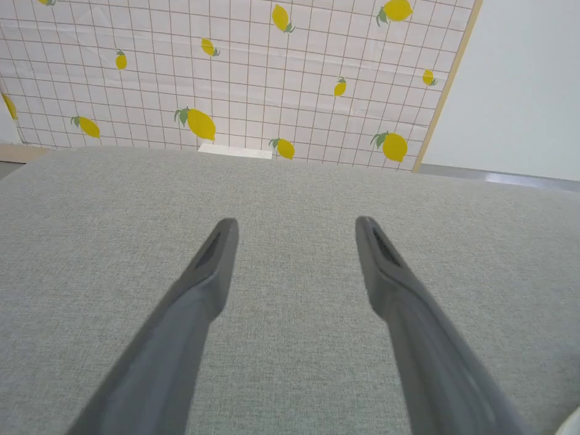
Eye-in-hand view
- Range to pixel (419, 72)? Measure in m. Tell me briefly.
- Pixel (419, 72) lies at roughly 0.775m from the camera.
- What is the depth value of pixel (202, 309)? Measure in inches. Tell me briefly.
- In this image, the depth of pixel (202, 309) is roughly 3.0in.
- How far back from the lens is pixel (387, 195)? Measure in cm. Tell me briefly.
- The estimated depth of pixel (387, 195) from the camera is 35.2cm.
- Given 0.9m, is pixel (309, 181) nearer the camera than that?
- yes
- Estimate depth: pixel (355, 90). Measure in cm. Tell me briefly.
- The distance between the lens and pixel (355, 90) is 80.2cm.
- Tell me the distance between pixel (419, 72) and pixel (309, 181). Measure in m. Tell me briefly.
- The Euclidean distance from pixel (419, 72) to pixel (309, 181) measures 0.623m.
